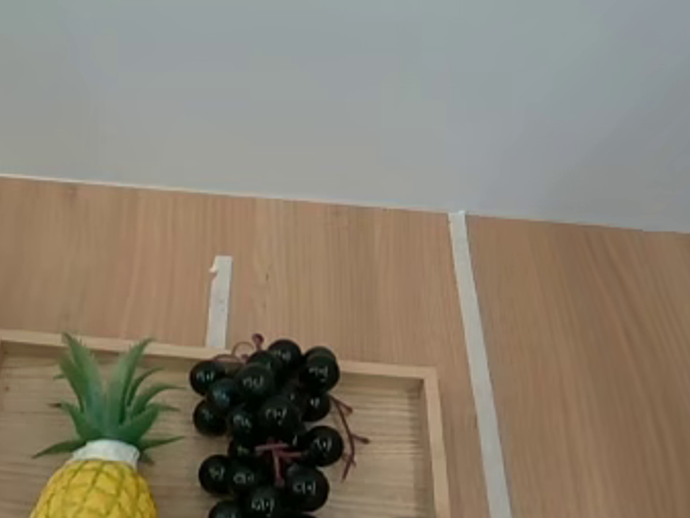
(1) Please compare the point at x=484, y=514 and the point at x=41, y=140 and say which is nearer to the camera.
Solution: The point at x=484, y=514
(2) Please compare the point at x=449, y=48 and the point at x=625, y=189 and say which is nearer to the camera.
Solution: The point at x=449, y=48
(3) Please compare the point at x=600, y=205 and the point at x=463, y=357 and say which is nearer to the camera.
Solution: The point at x=463, y=357
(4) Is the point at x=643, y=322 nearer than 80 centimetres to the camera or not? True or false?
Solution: True
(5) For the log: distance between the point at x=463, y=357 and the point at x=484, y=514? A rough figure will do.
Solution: ~10 centimetres
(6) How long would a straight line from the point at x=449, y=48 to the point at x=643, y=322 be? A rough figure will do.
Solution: ~22 centimetres
